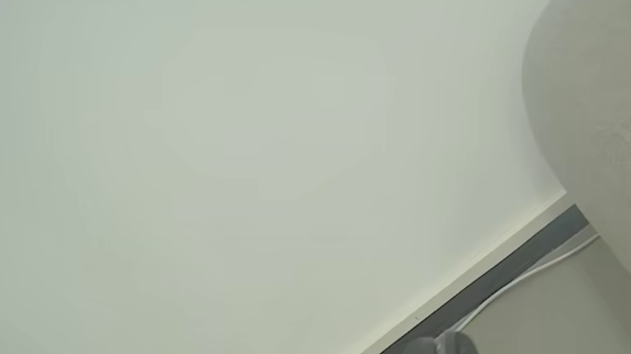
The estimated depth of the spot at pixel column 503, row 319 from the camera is 74.9 centimeters.
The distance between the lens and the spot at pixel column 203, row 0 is 63.8 centimeters.
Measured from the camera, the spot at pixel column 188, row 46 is 65.9 centimeters away.
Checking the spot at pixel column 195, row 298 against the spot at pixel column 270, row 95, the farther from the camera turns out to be the spot at pixel column 195, row 298.
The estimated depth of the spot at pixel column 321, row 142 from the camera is 70.4 centimeters.
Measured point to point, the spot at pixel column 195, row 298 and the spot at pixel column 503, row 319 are 45.0 centimeters apart.
